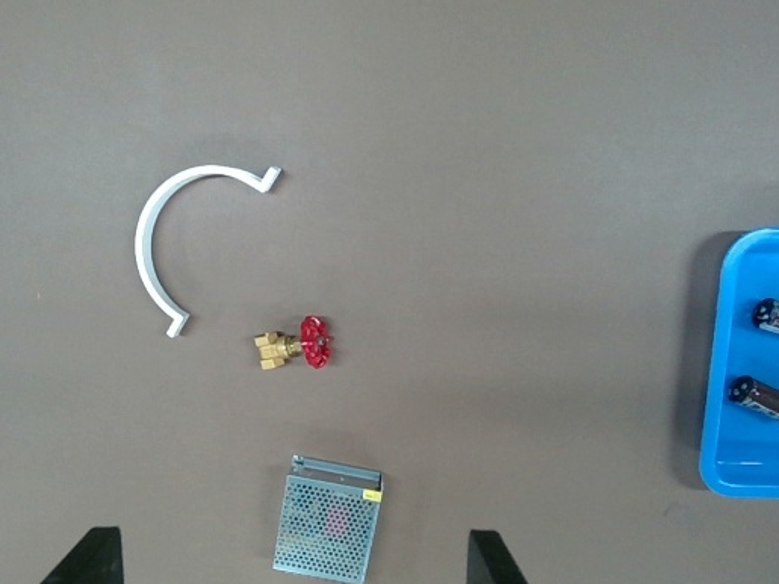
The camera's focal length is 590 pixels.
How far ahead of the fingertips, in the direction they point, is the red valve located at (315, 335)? 15.9 in
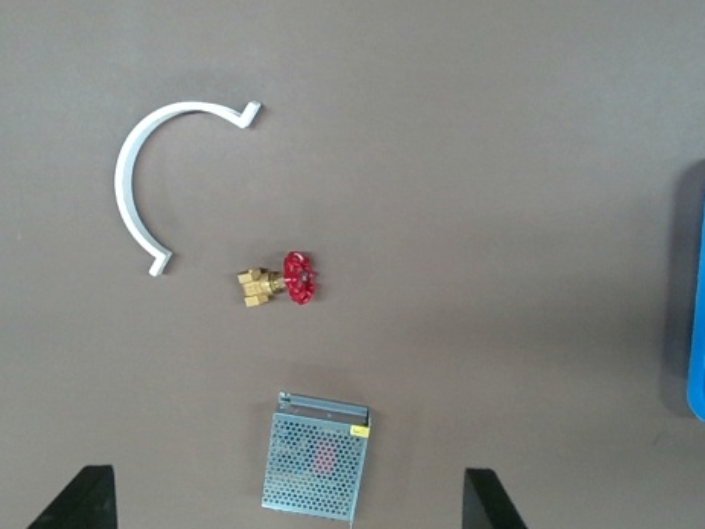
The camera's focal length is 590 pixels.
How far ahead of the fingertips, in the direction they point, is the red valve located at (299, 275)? 15.8 in
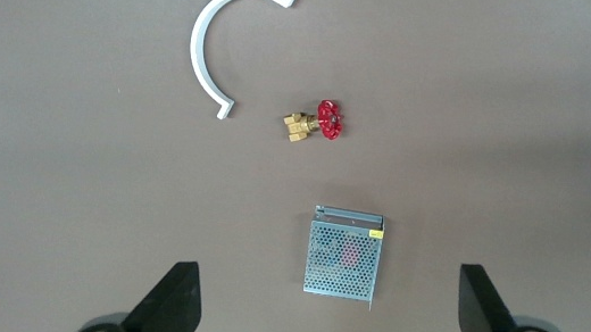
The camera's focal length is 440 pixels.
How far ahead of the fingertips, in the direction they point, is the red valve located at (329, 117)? 15.7 in
